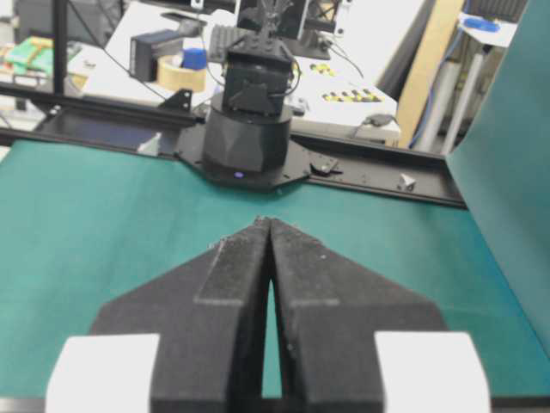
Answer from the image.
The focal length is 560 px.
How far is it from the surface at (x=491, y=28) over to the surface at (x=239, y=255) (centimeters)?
261.5 cm
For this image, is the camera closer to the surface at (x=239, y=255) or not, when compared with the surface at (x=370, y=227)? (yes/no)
Yes
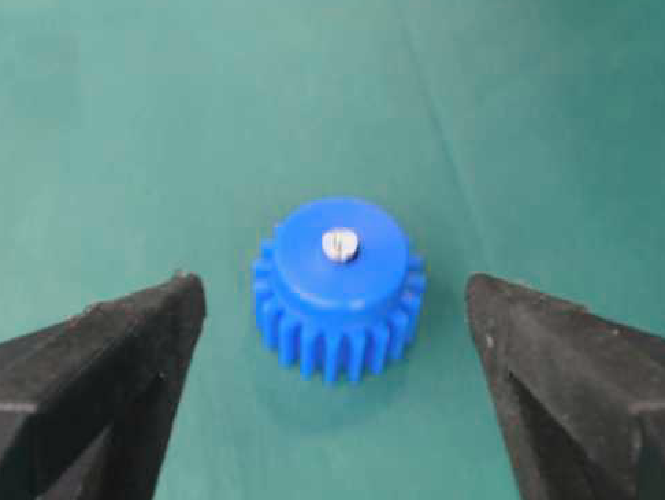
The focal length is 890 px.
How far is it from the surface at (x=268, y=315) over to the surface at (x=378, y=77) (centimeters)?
16.3 cm
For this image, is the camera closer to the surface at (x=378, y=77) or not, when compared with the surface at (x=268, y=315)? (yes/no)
No
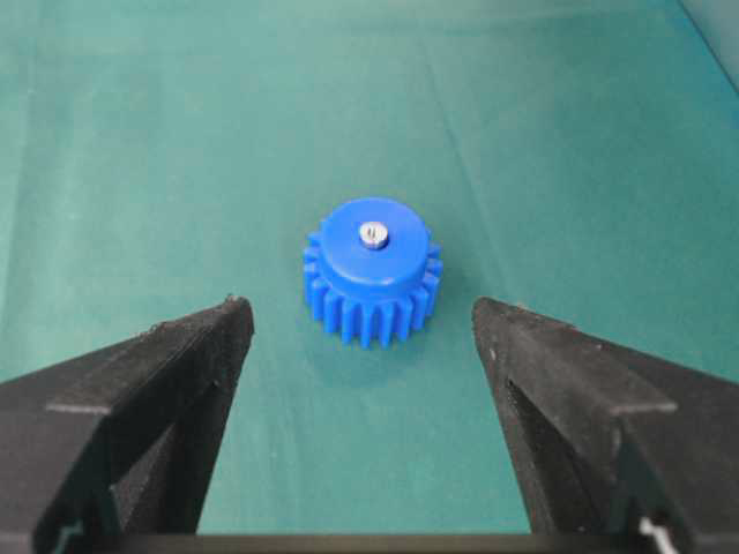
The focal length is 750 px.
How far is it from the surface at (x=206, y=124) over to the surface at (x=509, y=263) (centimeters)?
19.0 cm
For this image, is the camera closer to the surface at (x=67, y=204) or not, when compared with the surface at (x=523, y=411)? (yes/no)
No
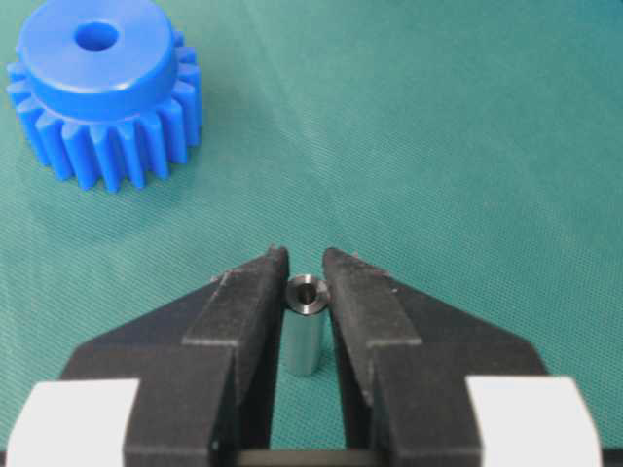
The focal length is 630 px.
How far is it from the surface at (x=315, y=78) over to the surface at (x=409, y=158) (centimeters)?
5.5 cm
